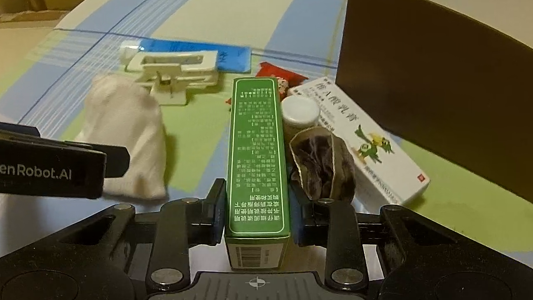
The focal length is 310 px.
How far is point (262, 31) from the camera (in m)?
0.356
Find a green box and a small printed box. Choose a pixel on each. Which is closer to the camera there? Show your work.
Green box: at (258, 207), depth ≈ 12.3 cm
Small printed box: at (389, 177), depth ≈ 18.3 cm
Depths: 12.3 < 18.3
Closer: green box
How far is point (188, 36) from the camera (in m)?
0.354
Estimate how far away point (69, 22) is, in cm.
40.6
